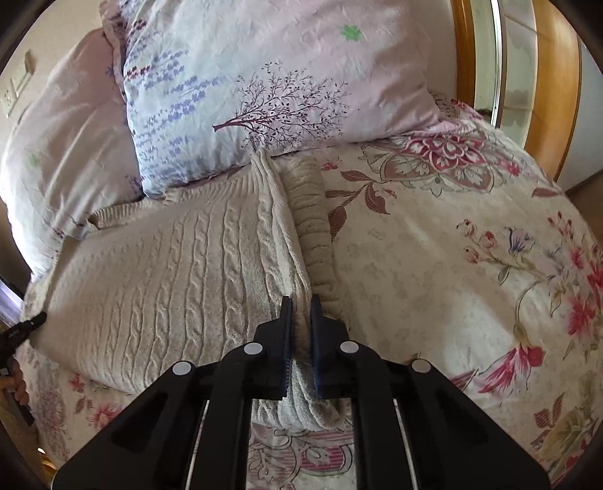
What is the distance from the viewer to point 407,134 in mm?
224

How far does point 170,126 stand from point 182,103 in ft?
0.101

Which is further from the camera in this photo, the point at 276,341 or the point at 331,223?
the point at 331,223

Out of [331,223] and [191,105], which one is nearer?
[331,223]

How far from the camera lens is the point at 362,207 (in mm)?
178

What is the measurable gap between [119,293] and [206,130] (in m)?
0.182

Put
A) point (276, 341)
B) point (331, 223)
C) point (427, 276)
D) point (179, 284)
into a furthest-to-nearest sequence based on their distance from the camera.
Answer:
1. point (331, 223)
2. point (179, 284)
3. point (427, 276)
4. point (276, 341)

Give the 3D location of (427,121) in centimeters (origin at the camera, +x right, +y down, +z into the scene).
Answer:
(15.0, -14.6, 21.6)

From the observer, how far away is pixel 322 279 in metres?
0.128

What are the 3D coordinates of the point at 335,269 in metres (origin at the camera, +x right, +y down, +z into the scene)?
(0.022, 0.015, 0.147)

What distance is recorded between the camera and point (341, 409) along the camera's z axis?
0.085m

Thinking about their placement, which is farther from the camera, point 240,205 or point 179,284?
point 240,205

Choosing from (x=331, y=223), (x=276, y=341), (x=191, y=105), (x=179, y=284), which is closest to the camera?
(x=276, y=341)

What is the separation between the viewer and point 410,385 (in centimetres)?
6.0

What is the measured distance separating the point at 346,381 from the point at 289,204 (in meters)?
0.121

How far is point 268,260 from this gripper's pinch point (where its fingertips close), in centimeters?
3.6

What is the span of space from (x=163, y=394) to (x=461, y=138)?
1.082 feet

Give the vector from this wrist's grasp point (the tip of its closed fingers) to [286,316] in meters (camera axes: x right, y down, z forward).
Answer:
(-0.007, -0.005, -0.028)

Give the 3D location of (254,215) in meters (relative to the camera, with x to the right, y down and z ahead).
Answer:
(-0.033, -0.022, 0.166)

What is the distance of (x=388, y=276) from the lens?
13.4 cm

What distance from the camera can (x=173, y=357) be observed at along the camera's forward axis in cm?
11.9

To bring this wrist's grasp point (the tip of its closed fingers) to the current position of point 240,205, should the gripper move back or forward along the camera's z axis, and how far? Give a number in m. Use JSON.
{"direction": "forward", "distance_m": 0.050}

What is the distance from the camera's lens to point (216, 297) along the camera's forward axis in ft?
0.449

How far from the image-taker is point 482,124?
0.223 m

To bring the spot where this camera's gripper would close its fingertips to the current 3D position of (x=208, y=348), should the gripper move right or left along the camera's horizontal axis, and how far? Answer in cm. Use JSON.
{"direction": "left", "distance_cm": 5.6}

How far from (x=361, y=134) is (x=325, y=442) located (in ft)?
0.842

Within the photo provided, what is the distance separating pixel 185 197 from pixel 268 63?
0.174 m
